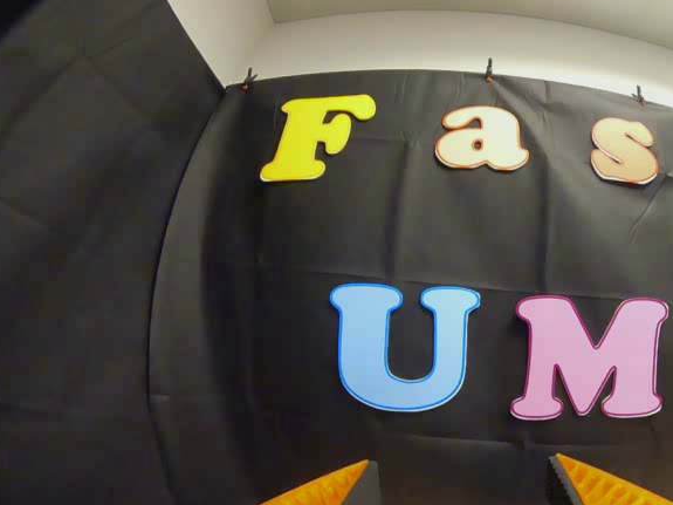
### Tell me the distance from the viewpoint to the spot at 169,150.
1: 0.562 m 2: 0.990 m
2

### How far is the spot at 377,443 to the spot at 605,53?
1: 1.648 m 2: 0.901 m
1

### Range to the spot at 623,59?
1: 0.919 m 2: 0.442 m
1

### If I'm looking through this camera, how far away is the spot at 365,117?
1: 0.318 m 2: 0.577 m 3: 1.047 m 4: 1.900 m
3

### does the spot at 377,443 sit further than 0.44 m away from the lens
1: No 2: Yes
2

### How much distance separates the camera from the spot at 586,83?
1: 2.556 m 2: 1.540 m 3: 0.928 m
3

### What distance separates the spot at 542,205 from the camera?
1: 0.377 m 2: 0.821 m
2

